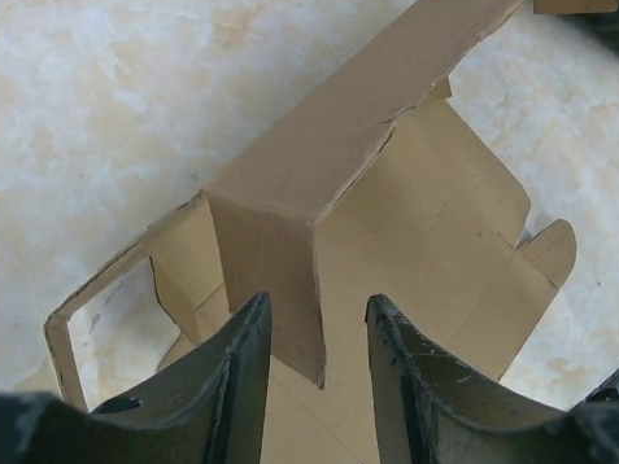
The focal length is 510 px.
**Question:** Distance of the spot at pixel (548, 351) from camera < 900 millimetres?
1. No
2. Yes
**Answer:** 2.

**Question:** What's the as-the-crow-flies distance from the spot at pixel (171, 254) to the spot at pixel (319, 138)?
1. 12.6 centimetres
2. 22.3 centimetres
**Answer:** 2.

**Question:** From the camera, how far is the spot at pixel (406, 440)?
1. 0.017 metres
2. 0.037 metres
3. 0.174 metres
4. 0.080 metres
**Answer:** 4.

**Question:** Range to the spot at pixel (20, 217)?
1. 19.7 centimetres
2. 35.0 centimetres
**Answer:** 2.

